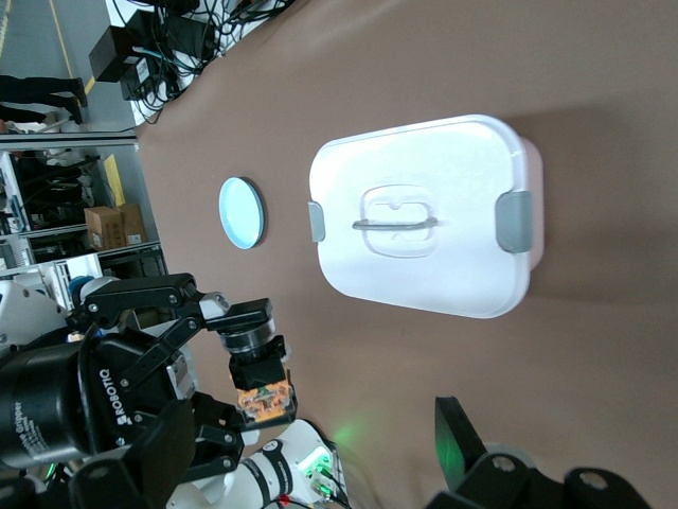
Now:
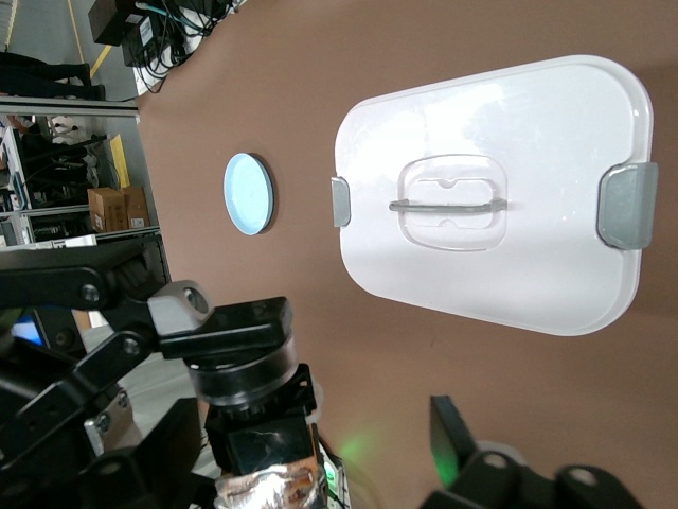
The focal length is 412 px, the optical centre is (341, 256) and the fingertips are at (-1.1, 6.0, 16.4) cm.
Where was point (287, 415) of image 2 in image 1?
[270, 358]
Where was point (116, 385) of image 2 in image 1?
[179, 349]
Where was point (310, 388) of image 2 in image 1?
[283, 346]
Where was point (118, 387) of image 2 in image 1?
[179, 351]
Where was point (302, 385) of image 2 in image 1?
[279, 345]
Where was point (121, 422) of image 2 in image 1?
[182, 370]
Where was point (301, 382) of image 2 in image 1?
[278, 343]
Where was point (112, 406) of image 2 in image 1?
[178, 360]
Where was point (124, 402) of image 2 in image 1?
[183, 359]
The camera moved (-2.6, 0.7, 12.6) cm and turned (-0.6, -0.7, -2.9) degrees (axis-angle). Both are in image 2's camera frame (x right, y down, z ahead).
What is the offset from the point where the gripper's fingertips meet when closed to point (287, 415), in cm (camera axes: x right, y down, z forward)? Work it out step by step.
Same point in image 1: (270, 358)
Lens distortion: small
Without the rotation = (270, 358) rotated by (0.6, 0.7, 2.9) degrees = (270, 350)
Disparity in y = 350 - 415 = -65 px
Pixels from centre = 350 - 256 = 94 px
Depth = (focal length · move down - pixels from centre · move ahead) / disparity = (412 · 0.7 - 94 · 12.6) / (-65) = (288.4 - 1184.4) / (-65) = -896 / (-65) = 13.8 cm
Right of the camera = (x - centre x) · depth / focal length = (287 - 341) · 13.8 / 412 = -1.8 cm
Down from the camera = (y - centre y) · depth / focal length = (415 - 256) · 13.8 / 412 = 5.3 cm
From the fingertips = (right, down, depth) - fingertips = (-1.8, 5.3, 13.8) - (-1.1, 6.0, 16.4) = (-0.7, -0.7, -2.6) cm
Between the fingers? maybe
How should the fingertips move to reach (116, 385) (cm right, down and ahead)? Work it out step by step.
Same point in image 1: (179, 349)
Lens distortion: small
Without the rotation = (179, 349) rotated by (0.6, 0.7, 2.9) degrees = (181, 336)
Disparity in x = 181 - 116 = 65 px
Pixels from centre = 181 - 341 = -160 px
Depth = (focal length · move right - pixels from centre · move ahead) / disparity = (412 · (-2.6) - (-160) · 12.6) / 65 = (-1071.2 - (-2016)) / 65 = 944.8 / 65 = 14.5 cm
Right of the camera = (x - centre x) · depth / focal length = (116 - 341) · 14.5 / 412 = -7.9 cm
Down from the camera = (y - centre y) · depth / focal length = (385 - 256) · 14.5 / 412 = 4.5 cm
From the fingertips = (right, down, depth) - fingertips = (-7.9, 4.5, 14.5) - (-1.1, 6.0, 16.4) = (-6.8, -1.5, -1.9) cm
Between the fingers? no
